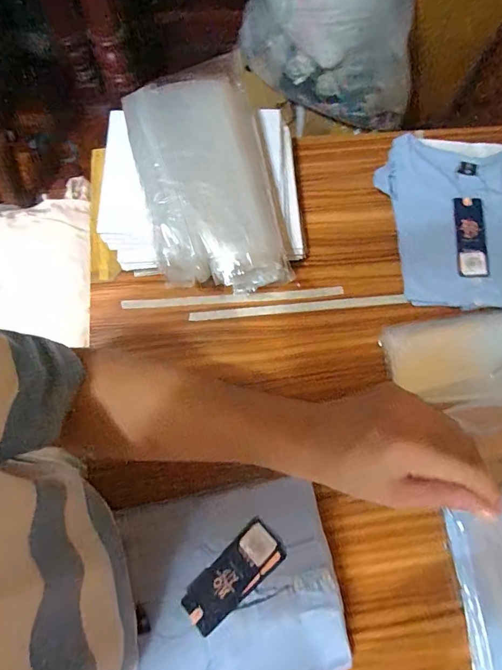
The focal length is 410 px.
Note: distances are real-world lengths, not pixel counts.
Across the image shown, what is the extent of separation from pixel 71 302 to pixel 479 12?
4.770ft

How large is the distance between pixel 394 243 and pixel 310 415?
0.375 metres

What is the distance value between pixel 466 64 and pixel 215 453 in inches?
63.57

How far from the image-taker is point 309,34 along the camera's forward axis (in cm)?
110.1

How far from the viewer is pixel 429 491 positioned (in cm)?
29.1

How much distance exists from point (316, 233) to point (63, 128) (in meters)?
1.193

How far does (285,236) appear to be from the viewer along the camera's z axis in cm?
56.5

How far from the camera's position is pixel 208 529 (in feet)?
1.655

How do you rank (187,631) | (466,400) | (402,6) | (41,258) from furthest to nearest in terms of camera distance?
(402,6)
(41,258)
(466,400)
(187,631)

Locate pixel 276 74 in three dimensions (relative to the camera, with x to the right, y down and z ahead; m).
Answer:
(0.080, -0.811, 1.219)

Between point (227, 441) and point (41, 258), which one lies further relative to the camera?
point (41, 258)

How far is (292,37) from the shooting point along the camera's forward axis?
112.7 cm

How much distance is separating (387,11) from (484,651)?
52.51 inches

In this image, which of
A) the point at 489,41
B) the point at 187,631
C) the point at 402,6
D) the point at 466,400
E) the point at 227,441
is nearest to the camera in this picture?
the point at 227,441

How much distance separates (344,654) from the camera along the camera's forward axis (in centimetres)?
48.0

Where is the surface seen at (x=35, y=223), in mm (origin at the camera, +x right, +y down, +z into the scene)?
(-428, -225, 825)

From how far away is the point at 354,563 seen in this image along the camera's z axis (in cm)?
52.0

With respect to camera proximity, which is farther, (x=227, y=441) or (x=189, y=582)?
(x=189, y=582)

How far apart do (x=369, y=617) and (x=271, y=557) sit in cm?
14.1

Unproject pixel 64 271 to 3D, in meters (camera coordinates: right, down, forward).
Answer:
(-0.372, -0.129, 0.829)

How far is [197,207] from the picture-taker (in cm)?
46.9

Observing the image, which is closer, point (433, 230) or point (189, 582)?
point (189, 582)

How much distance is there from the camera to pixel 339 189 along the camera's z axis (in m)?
0.626
